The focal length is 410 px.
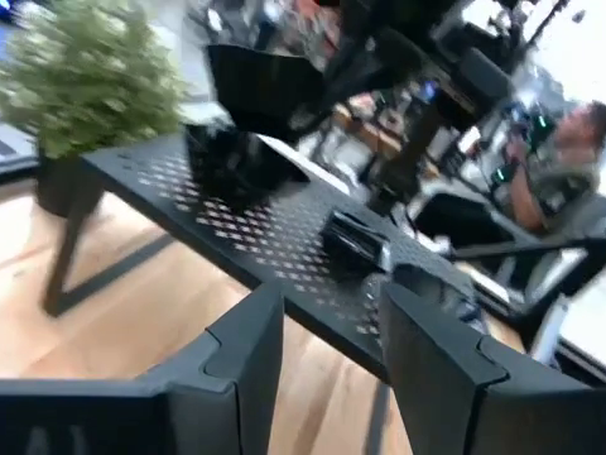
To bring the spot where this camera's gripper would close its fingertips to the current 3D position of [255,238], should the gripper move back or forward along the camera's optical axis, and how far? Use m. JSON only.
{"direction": "forward", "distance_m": 0.183}

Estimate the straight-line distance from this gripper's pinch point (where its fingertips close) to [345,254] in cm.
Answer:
22.8

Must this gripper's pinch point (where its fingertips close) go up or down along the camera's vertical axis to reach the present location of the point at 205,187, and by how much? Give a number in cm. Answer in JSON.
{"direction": "up", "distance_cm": 5.0}

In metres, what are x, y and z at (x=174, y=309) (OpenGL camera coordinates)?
(-0.129, -0.082, -0.409)

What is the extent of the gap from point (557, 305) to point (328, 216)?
0.62 m

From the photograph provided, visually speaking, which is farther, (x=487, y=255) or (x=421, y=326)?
(x=487, y=255)

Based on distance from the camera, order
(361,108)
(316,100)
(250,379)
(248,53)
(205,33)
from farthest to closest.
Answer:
(205,33) → (361,108) → (316,100) → (248,53) → (250,379)

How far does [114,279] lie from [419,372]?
38.0 centimetres

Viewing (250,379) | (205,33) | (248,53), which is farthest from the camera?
(205,33)

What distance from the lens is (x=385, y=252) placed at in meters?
0.35

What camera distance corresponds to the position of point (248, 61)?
273mm

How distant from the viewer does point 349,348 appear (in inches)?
10.02

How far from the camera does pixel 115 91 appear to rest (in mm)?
340

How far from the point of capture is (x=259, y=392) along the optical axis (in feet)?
0.23

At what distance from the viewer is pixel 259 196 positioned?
344 mm

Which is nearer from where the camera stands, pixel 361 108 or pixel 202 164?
pixel 202 164

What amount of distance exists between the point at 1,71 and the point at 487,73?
1.201 ft

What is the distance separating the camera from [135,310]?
15.10 inches

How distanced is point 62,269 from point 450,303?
299mm

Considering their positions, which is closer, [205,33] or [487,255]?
[487,255]

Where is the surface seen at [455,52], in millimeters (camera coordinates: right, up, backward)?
(111, 128, -299)

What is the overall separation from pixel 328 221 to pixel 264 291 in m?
0.26

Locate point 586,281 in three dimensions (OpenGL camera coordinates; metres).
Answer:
(0.514, -0.097, -0.735)

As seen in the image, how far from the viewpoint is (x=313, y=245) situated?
1.074ft

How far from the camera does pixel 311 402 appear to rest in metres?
0.40

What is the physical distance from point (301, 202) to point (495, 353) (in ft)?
1.04

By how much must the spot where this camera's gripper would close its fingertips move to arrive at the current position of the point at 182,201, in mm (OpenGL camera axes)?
(-93, 38, -173)
